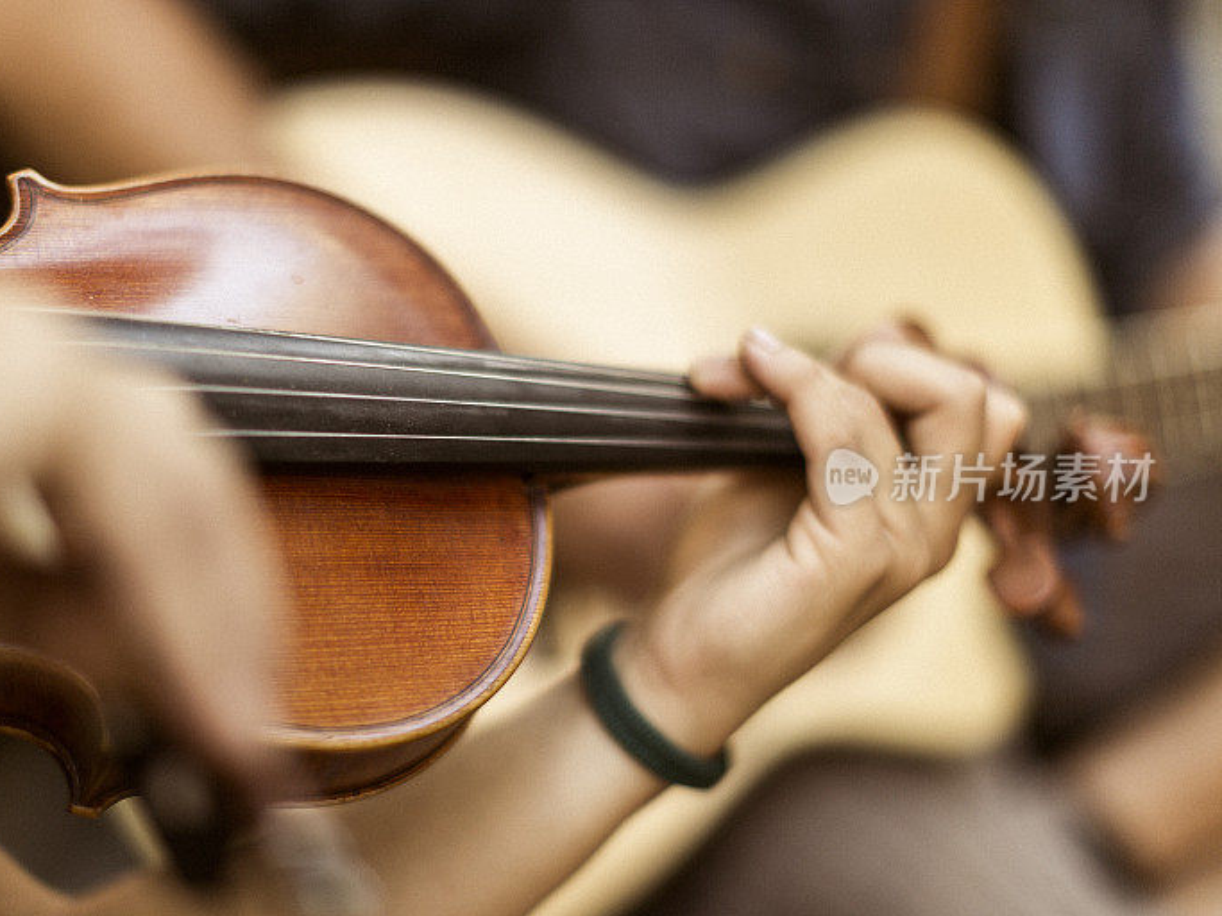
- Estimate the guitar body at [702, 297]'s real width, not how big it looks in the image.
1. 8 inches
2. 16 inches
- 2
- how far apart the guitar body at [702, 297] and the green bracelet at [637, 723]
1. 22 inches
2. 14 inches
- 2
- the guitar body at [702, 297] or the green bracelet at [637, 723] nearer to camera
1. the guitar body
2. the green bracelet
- 2
